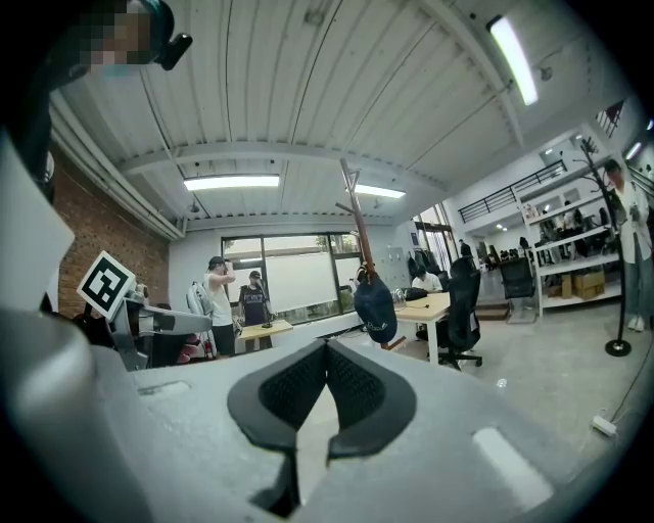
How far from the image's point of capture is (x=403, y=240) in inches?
182.49

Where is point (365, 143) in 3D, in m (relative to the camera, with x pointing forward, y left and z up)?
(1.700, -0.443, 1.575)

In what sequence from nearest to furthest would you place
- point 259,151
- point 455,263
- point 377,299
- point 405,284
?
point 377,299 < point 455,263 < point 259,151 < point 405,284

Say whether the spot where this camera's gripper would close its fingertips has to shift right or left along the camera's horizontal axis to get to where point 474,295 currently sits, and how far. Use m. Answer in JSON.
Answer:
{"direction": "right", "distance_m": 1.270}

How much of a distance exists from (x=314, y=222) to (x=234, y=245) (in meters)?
1.872

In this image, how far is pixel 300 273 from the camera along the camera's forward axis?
3556 mm

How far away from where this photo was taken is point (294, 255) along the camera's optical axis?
3565mm

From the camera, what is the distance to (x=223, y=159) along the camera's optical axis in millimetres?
1489

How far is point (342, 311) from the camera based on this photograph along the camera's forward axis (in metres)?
3.740

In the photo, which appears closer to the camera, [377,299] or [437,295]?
[377,299]

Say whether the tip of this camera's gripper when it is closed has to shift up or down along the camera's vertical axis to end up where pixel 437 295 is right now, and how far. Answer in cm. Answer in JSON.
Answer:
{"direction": "down", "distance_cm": 33.8}

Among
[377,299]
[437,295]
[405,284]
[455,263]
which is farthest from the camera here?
[405,284]

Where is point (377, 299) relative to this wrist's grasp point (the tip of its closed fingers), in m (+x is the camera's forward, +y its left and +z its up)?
(0.400, -0.164, -0.070)

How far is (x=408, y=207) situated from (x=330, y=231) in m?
2.203

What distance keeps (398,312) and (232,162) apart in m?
2.623

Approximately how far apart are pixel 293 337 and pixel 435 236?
18.333 ft

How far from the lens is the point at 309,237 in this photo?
3.761m

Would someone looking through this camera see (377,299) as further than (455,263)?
No

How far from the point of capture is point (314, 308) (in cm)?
353.2

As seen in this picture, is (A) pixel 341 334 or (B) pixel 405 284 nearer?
(A) pixel 341 334

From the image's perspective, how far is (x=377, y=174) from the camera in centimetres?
234.8

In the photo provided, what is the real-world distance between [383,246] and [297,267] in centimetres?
247.4

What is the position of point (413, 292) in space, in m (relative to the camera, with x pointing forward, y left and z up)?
(1.740, -0.997, -0.351)

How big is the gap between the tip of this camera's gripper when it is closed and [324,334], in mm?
3305

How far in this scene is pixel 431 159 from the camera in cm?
202.0

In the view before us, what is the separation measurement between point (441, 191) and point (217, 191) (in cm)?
432.6

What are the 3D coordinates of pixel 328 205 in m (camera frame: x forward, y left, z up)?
(3.230, 0.062, 1.259)
